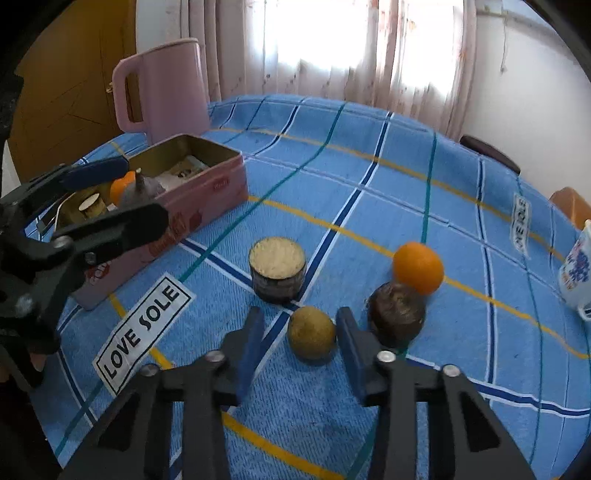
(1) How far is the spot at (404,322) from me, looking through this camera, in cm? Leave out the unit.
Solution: 11.2
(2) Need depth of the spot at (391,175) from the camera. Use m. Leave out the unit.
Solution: 0.256
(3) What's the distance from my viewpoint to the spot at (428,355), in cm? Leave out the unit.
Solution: 11.5
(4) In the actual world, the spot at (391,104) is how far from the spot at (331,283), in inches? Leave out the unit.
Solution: 61.4
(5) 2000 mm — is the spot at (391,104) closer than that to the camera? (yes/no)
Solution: yes
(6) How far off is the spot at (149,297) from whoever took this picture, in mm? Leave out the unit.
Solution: 137
